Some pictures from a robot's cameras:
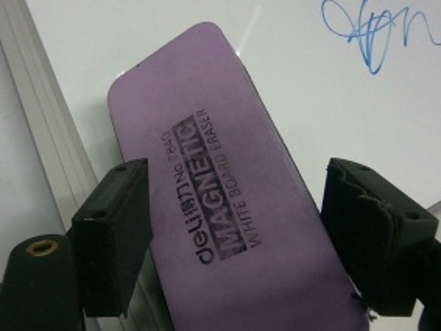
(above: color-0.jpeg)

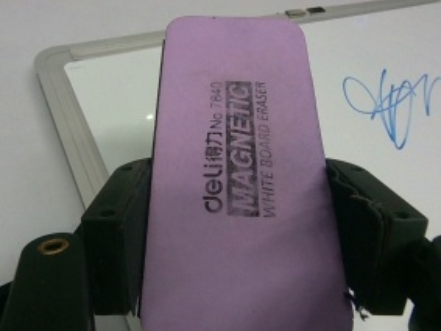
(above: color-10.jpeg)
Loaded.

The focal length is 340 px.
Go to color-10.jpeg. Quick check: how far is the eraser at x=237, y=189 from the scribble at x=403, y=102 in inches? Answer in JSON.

{"estimate_in": 9.2}

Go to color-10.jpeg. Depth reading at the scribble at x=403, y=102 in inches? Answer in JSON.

{"estimate_in": 10.7}

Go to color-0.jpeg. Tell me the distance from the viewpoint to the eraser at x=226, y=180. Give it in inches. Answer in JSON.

{"estimate_in": 3.8}

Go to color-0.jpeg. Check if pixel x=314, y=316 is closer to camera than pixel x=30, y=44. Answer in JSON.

{"estimate": true}

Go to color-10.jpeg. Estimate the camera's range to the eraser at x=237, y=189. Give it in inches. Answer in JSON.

{"estimate_in": 3.6}

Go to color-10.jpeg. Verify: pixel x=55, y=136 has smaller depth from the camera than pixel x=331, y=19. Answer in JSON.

{"estimate": true}

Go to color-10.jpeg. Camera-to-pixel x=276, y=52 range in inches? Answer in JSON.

{"estimate_in": 4.8}

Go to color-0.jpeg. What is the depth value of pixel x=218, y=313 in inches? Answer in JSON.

{"estimate_in": 3.4}

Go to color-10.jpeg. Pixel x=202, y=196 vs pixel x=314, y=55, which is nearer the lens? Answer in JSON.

{"estimate": "pixel x=202, y=196"}

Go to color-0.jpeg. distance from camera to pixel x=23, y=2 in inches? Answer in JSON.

{"estimate_in": 6.8}

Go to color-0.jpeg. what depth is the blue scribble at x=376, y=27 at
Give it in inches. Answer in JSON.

{"estimate_in": 10.1}

